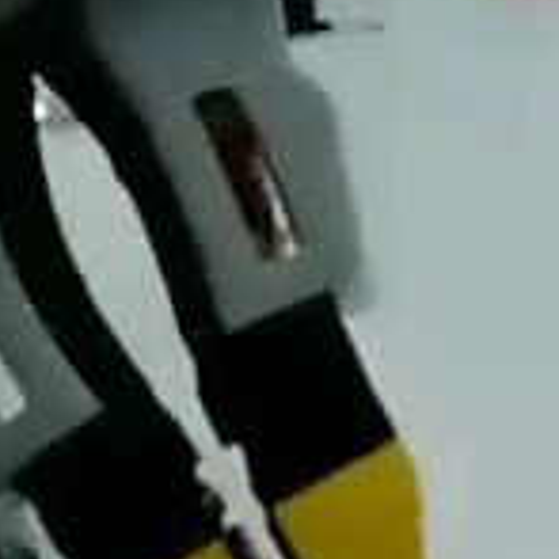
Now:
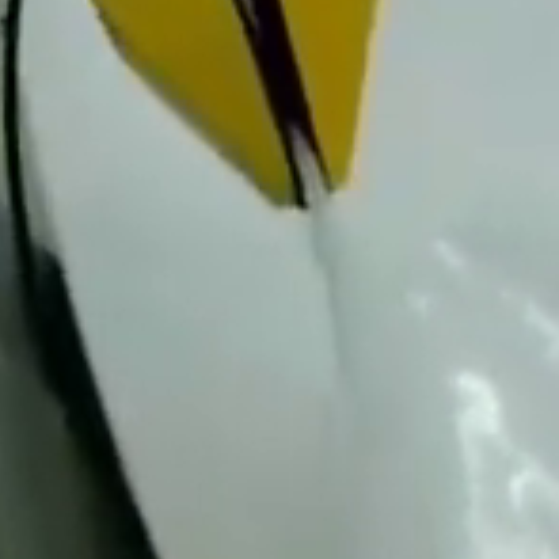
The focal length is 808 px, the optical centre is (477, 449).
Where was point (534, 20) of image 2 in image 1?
[487, 212]
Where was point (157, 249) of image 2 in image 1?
hidden
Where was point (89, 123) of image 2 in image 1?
hidden
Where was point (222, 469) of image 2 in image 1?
out of view
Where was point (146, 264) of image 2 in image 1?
out of view
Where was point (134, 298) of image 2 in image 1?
out of view
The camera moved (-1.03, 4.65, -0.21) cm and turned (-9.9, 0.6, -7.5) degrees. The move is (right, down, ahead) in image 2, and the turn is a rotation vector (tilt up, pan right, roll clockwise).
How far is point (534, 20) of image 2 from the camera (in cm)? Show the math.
Match in image 1: (487, 212)
Lens distortion: too large to triangulate
Depth by eye: about 48.9 cm
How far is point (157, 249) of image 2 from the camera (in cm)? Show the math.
Match in image 1: hidden, so can't triangulate
Depth by eye: about 28.1 cm
